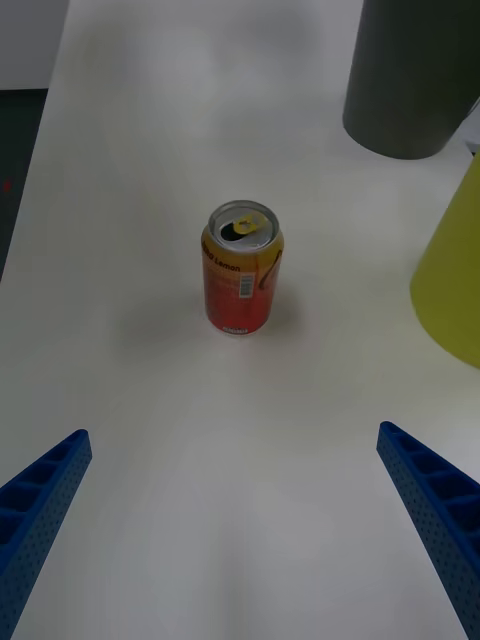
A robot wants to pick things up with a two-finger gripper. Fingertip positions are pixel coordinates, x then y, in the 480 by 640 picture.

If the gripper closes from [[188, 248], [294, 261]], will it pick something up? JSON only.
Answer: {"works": true}

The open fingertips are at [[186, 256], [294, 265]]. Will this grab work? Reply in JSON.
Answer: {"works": true}

